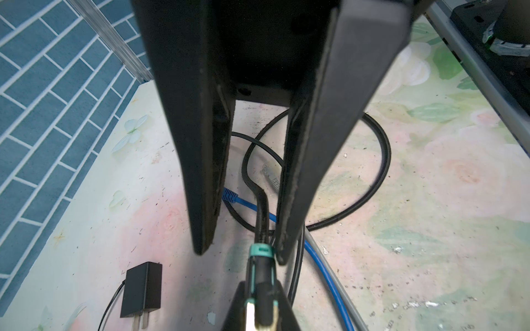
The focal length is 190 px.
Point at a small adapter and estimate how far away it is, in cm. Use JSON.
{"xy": [142, 291], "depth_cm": 21.3}
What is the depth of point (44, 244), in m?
0.387
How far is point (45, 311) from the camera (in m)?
0.288
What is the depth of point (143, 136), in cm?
43.5
